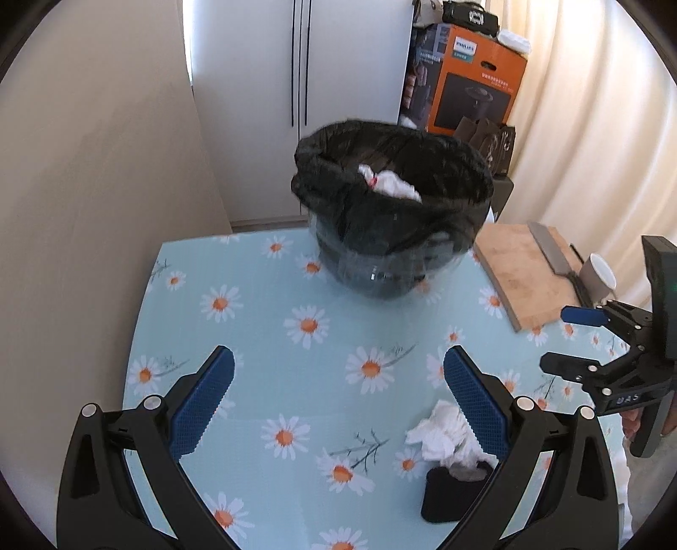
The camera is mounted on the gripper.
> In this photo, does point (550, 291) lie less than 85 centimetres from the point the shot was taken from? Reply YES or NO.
YES.
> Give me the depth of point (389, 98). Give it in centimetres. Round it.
About 104 centimetres from the camera.
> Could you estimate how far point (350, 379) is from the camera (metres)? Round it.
Close to 0.29 metres.
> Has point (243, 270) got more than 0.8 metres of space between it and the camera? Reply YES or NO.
NO.
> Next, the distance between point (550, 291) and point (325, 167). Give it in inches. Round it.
roughly 18 inches
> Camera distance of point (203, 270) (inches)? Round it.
Point (203, 270) sits about 15 inches away.
